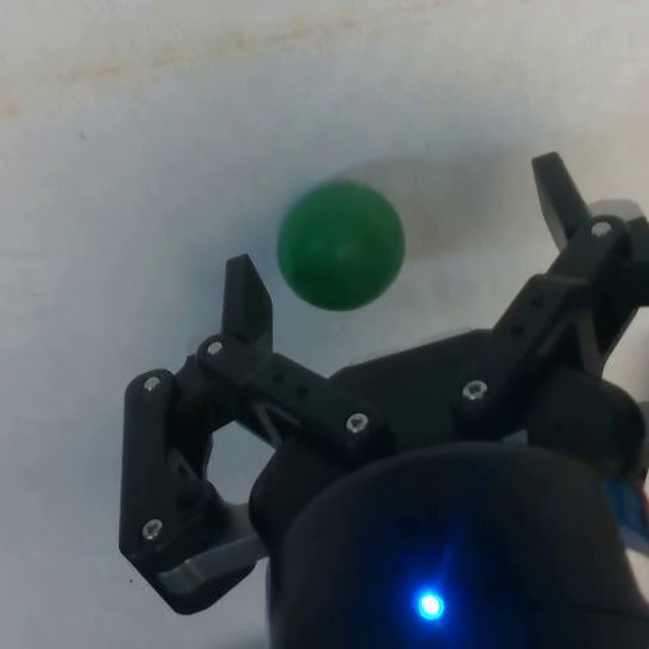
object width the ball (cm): 4.2
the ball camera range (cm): 26.0
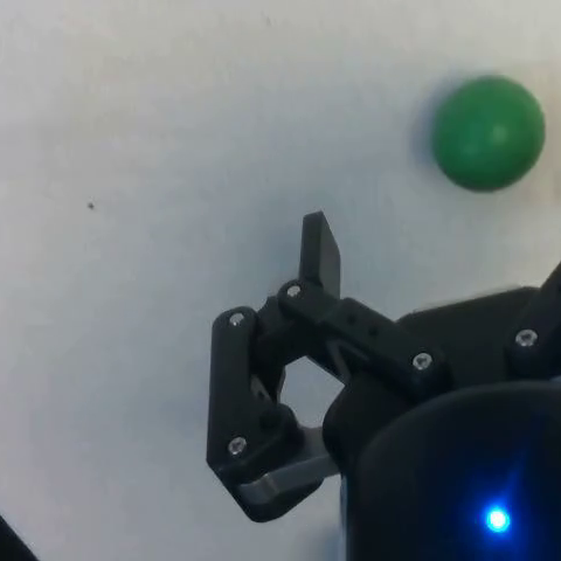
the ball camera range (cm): 26.1
